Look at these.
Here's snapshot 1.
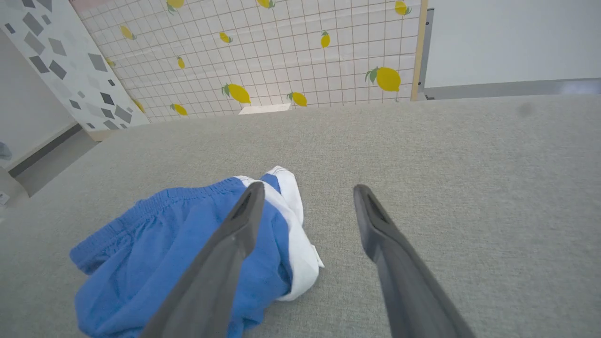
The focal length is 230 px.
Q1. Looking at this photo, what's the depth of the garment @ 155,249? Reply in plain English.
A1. Somewhere near 15.3 centimetres.

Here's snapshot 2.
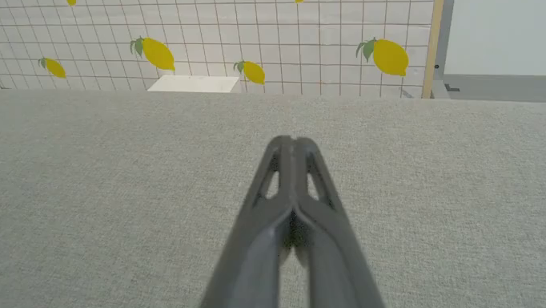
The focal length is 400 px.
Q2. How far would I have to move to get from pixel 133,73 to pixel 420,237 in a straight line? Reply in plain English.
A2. 97.6 centimetres or so.

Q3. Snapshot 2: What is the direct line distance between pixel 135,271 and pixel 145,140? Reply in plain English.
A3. About 15.6 centimetres.

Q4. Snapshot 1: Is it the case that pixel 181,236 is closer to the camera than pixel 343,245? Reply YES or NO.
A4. YES.

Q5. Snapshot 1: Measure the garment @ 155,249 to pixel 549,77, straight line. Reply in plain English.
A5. Just about 128.7 centimetres.

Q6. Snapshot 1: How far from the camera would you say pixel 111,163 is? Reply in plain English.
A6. About 39.6 centimetres from the camera.

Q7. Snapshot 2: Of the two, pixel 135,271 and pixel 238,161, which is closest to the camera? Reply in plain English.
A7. Should be pixel 135,271.

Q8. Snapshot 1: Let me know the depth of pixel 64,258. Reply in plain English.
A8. The camera is 24.6 centimetres from pixel 64,258.

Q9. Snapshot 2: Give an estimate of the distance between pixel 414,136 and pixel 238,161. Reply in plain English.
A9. 15.7 centimetres

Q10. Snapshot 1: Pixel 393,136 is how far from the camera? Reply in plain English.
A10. Close to 28.7 centimetres.

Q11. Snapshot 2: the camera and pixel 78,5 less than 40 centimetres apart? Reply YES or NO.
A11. NO.

